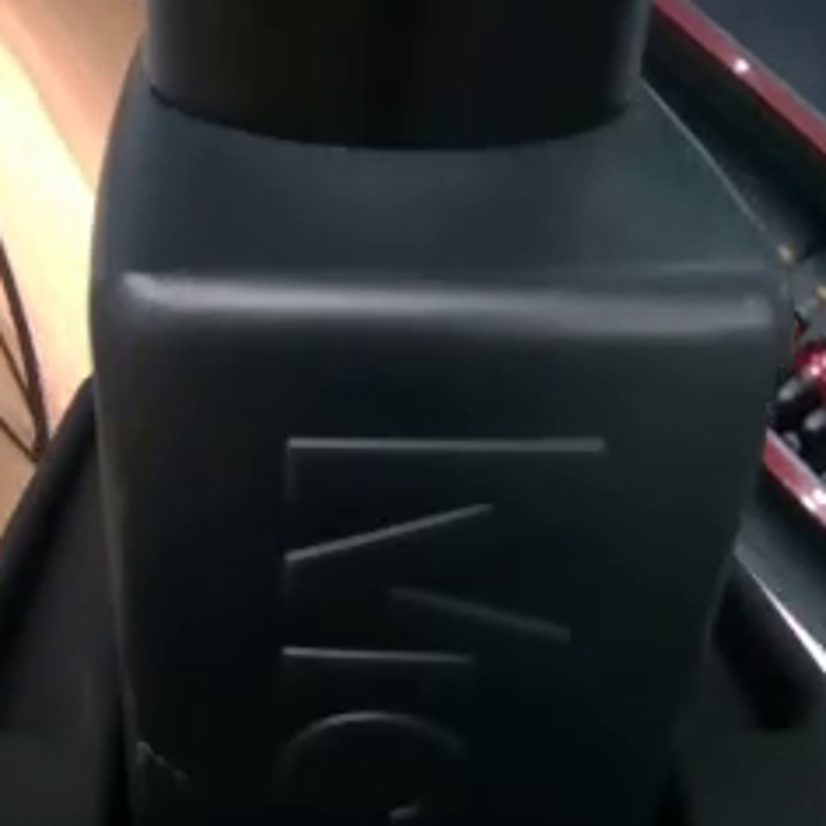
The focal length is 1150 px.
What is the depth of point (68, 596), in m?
0.09
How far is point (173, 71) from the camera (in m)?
0.07
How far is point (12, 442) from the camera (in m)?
0.47
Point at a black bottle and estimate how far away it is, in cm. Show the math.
Pixel: (446, 330)
Endpoints: (96, 388), (771, 388)
Size in pixels = 771 - 96 = 675 px
Real size ~ 3.5 cm
Distance = focal length * real size / size in pixels = 1150 * 3.5 / 675 = 6.0 cm
